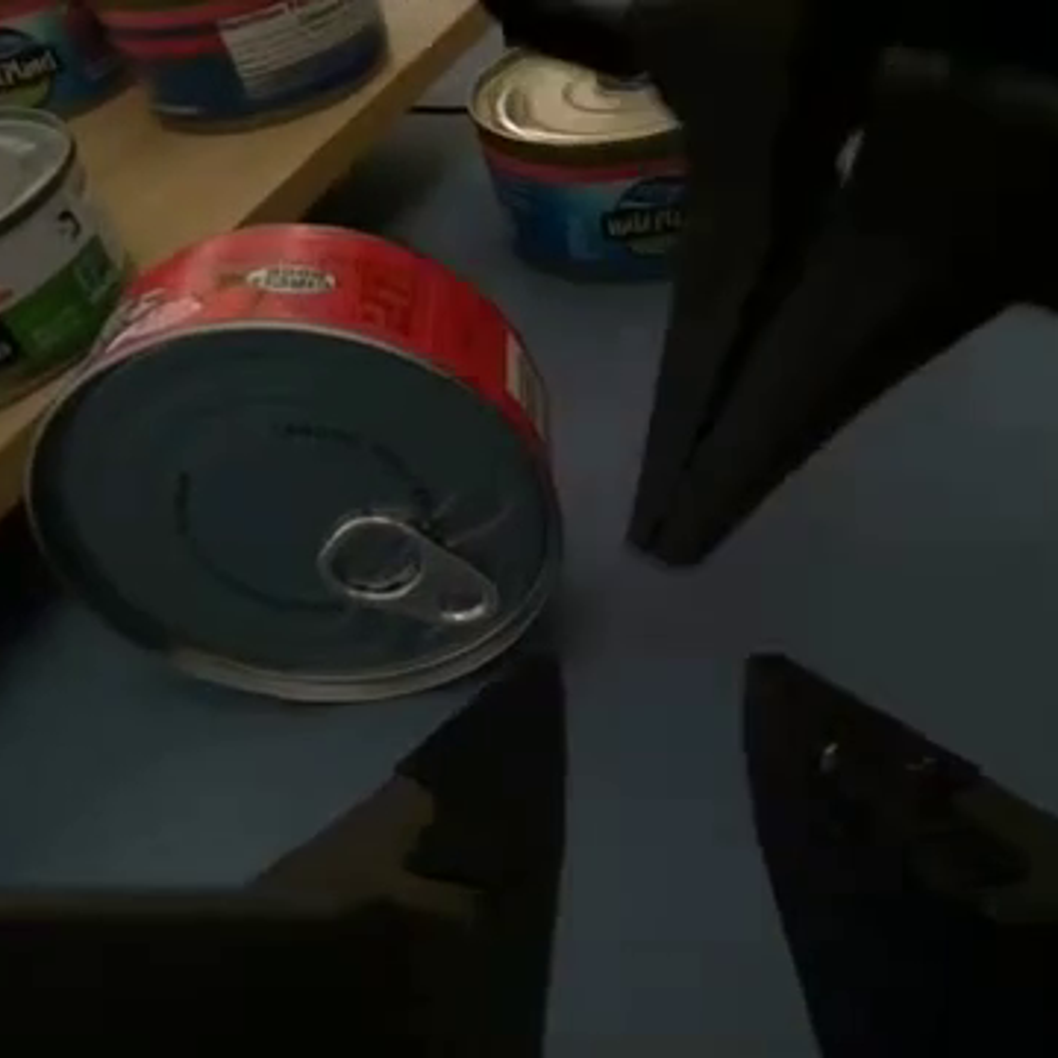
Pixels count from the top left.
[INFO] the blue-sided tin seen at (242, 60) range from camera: 0.26 metres
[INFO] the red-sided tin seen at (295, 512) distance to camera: 0.16 metres
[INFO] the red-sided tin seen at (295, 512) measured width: 0.08 metres
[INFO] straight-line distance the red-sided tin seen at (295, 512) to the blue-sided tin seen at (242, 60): 0.17 metres
